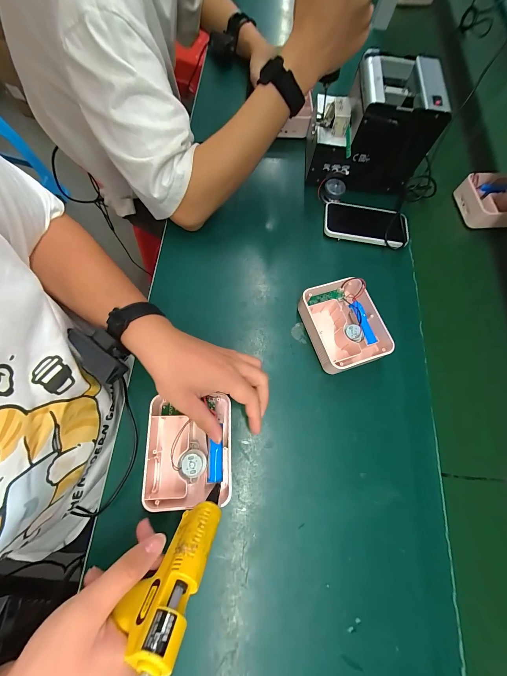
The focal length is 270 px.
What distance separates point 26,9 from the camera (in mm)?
323

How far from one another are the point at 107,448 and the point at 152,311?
0.21 meters

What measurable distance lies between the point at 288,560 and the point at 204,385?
0.24m

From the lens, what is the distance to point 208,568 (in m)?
0.31

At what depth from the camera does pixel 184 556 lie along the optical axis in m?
0.23

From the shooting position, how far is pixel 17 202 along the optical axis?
27.9 centimetres

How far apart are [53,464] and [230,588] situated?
244mm

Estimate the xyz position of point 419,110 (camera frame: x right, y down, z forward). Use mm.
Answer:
(235, -322, 375)

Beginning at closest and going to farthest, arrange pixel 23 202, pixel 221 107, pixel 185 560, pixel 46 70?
pixel 185 560, pixel 23 202, pixel 46 70, pixel 221 107

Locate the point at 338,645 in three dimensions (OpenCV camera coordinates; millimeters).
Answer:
(96, 345, 298)

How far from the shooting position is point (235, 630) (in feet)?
0.97

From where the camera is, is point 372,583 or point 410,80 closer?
point 372,583

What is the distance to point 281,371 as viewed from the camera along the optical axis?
0.39 m

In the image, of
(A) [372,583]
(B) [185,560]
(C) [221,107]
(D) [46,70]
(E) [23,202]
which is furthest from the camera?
(C) [221,107]

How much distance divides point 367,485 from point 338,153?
514 mm

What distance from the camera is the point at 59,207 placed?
34.0 centimetres

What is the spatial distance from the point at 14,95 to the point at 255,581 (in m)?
2.25

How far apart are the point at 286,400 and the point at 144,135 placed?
39.9cm

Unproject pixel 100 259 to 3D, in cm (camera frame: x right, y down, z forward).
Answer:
(-19.9, -10.3, 34.5)

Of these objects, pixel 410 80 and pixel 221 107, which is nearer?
pixel 410 80

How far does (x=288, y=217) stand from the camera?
520 millimetres

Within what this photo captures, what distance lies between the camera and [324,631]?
301mm

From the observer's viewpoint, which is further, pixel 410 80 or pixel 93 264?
pixel 410 80
